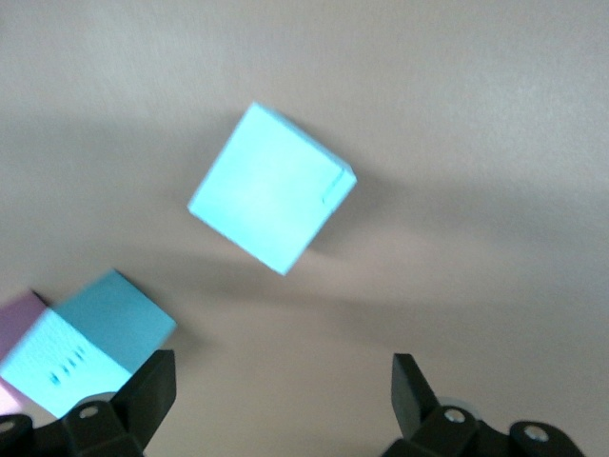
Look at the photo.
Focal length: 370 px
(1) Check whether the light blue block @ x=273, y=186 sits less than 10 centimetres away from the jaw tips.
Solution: Yes.
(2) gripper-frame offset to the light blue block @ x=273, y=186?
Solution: 0.6 centimetres to the left; 8.3 centimetres up; 2.0 centimetres forward.
